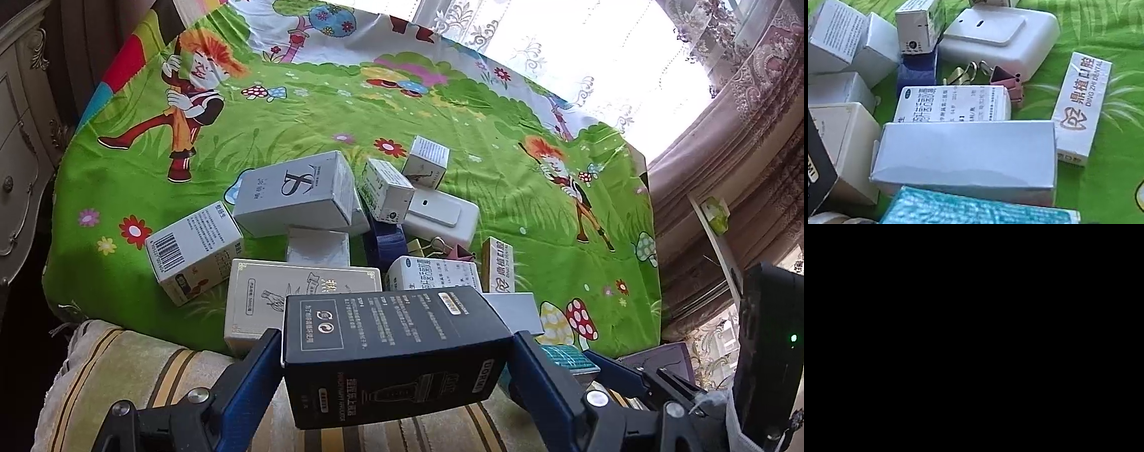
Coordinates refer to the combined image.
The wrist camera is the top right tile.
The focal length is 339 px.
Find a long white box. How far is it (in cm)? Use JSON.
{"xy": [967, 159], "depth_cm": 15.3}
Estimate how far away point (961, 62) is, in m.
0.251
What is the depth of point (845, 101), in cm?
21.4
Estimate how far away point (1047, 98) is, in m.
0.237
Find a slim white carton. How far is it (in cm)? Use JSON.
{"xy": [1081, 105], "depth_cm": 21.2}
